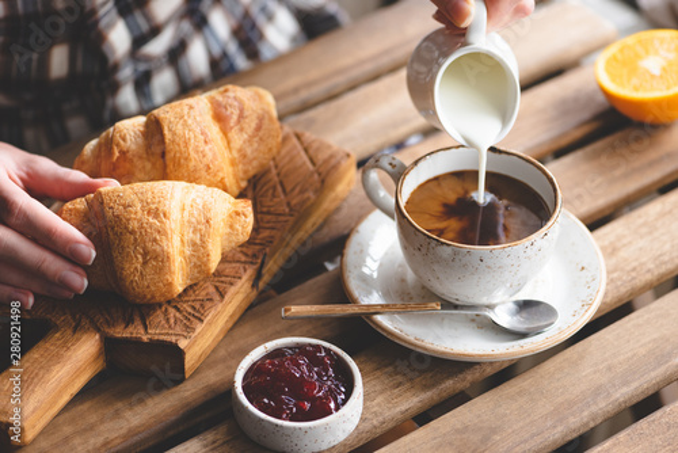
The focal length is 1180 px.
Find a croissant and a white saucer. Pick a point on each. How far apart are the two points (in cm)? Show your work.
Croissant: pixel (190, 140), depth: about 69.0 cm
White saucer: pixel (472, 332), depth: about 63.8 cm
Offset in the image plane: about 19.3 cm
Depth offset = 69.0 - 63.8 = 5.2 cm
Total distance = sqrt(offset in the image plane^2 + depth offset^2) = sqrt(19.3^2 + 5.2^2) = 20.0 cm
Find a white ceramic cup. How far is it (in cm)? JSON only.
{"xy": [459, 258], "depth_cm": 61.8}
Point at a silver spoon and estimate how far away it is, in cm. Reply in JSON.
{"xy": [499, 312], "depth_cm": 64.3}
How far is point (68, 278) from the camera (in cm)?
64.3
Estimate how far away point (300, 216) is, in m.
0.717
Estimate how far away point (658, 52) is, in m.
0.781
